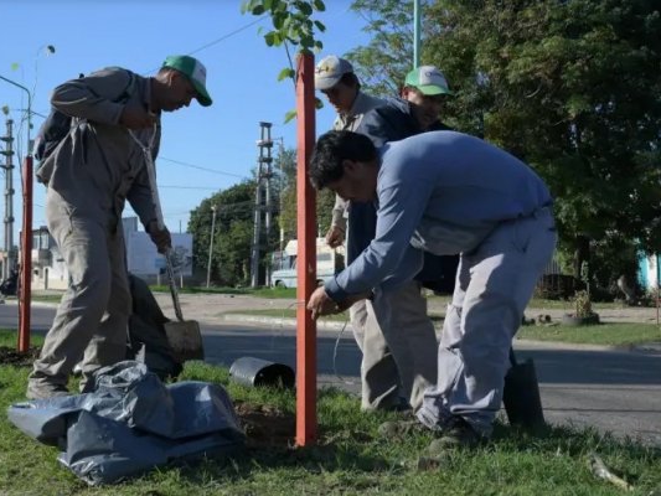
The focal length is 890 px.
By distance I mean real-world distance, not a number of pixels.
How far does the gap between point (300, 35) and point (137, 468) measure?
2066mm

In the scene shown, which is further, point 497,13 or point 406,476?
point 497,13

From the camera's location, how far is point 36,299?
130 feet

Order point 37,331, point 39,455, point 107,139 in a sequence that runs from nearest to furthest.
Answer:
point 39,455
point 107,139
point 37,331

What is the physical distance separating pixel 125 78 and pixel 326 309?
194 cm

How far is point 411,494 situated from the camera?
120 inches

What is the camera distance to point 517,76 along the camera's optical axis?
68.8 ft

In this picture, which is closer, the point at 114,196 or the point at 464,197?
the point at 464,197

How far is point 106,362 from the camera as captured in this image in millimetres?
5178

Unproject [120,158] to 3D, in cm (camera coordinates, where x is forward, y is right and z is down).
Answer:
(504, -118, -51)

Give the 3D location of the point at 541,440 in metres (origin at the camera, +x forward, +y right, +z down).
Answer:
(3.86, 0.91, 0.84)

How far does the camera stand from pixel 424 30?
2455 centimetres

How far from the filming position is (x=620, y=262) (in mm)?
26271

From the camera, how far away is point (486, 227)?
3.75m

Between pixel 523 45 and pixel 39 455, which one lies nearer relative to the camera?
pixel 39 455

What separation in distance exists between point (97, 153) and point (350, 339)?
9.70m

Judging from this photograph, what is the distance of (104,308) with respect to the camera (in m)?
4.71

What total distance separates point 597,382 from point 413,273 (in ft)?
15.7

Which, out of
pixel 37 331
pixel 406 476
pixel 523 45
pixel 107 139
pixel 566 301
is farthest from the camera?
pixel 566 301

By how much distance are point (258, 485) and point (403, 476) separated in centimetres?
54

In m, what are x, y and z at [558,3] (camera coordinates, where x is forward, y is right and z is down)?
(21.13, 5.42, -5.82)

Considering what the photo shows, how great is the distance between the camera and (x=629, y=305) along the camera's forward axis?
80.8 ft

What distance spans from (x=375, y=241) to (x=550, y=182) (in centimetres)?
1894
